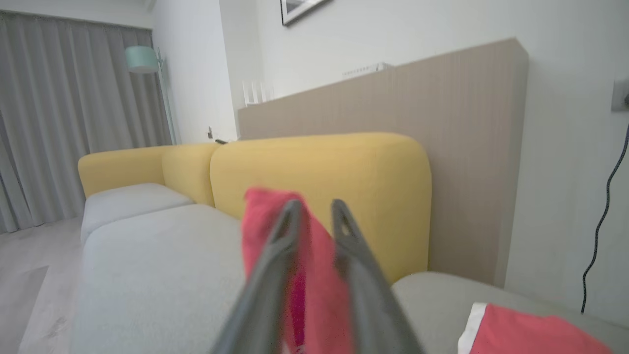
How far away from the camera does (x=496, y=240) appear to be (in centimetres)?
67.8

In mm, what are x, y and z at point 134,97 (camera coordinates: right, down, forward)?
(-2087, -1051, 2714)

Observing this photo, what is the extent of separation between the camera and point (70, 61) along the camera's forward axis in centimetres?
229.1

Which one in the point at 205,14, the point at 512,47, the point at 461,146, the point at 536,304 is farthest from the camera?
the point at 205,14

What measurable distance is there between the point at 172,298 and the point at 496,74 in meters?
0.950

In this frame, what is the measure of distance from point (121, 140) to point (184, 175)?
1.713 meters

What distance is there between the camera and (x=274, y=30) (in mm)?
1570

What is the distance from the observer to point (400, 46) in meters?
1.004

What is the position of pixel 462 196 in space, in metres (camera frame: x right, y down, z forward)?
(0.444, 0.025, 0.717)

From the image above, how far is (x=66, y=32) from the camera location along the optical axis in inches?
88.09

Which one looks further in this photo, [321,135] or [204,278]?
[321,135]

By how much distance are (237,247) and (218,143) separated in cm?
94.5

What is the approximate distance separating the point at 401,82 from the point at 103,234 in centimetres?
127.6

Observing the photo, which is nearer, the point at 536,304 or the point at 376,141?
the point at 536,304

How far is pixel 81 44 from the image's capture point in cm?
233.8

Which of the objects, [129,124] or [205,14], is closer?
[205,14]

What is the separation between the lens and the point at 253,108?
1484mm

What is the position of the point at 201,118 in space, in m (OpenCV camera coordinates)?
(-0.988, -0.607, 2.084)

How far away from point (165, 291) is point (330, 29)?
4.449ft

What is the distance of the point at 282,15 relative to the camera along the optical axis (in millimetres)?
1432

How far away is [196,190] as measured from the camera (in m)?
1.485

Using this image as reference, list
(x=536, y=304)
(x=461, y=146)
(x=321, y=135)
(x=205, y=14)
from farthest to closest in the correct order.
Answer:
(x=205, y=14) > (x=321, y=135) > (x=461, y=146) > (x=536, y=304)

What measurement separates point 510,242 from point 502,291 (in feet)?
1.589
